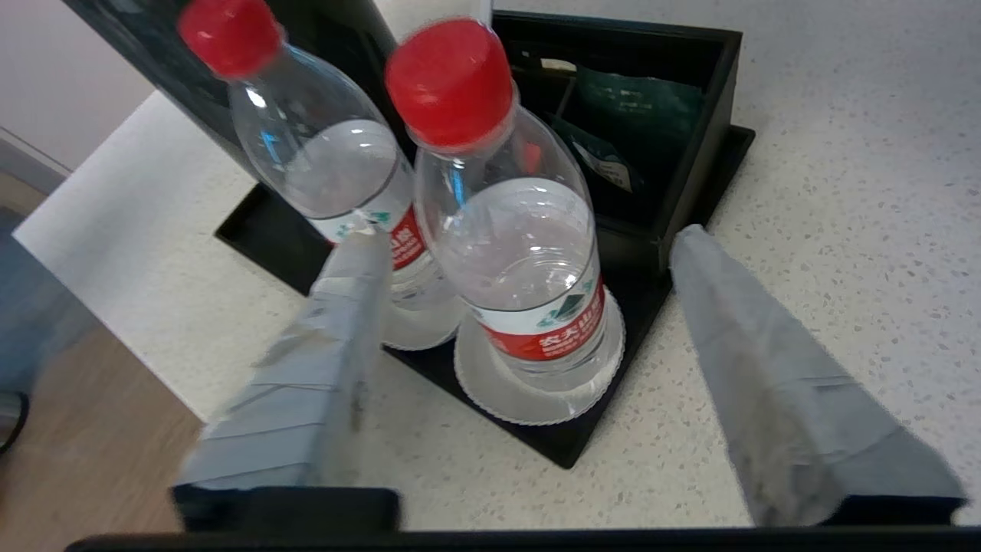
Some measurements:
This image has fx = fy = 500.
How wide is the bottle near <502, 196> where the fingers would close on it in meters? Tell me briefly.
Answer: 0.058 m or so.
